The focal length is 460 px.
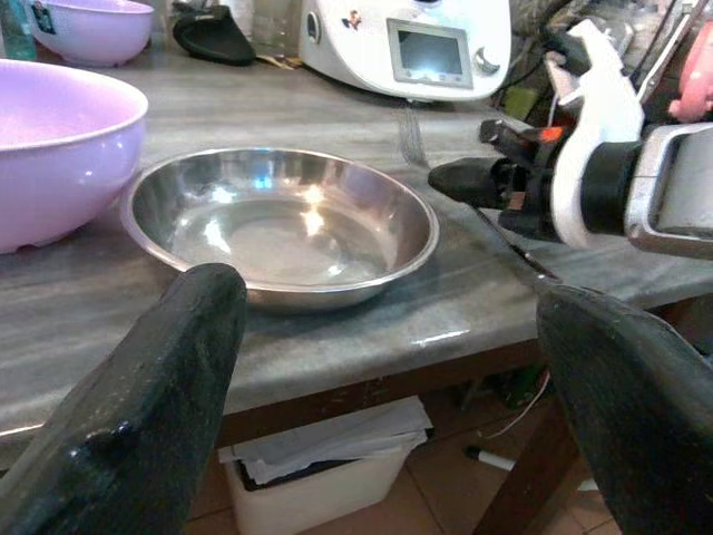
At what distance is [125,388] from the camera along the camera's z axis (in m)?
0.059

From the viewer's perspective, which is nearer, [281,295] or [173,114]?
[281,295]

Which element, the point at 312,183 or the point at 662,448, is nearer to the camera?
the point at 662,448

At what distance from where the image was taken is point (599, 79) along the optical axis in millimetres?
235

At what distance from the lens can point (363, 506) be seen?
87.1 centimetres

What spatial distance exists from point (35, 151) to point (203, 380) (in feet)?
0.473

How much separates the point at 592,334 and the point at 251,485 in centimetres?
66.2

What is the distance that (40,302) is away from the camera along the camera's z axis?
0.190 m

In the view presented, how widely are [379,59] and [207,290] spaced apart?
1.832ft

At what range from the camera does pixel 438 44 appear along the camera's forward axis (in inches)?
23.58

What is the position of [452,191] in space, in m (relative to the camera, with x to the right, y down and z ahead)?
(0.063, -0.052, 0.310)

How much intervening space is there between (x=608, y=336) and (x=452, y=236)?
218mm

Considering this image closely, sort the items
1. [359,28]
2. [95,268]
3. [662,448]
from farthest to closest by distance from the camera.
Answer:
[359,28]
[95,268]
[662,448]

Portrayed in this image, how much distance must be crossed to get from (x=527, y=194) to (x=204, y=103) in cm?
34.8

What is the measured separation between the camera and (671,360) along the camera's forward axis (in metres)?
0.065

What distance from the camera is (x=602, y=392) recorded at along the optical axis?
7.6 cm

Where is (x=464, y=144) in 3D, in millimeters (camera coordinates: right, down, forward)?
(112, -132, 490)

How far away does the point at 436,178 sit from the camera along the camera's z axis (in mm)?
325

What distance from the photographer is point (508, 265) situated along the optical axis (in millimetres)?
271

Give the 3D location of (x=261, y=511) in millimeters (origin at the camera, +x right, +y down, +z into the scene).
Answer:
(-150, 370, 686)

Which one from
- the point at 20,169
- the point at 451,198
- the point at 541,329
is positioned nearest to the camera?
the point at 541,329

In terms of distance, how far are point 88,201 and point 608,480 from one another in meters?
0.219

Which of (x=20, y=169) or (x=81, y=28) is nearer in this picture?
(x=20, y=169)
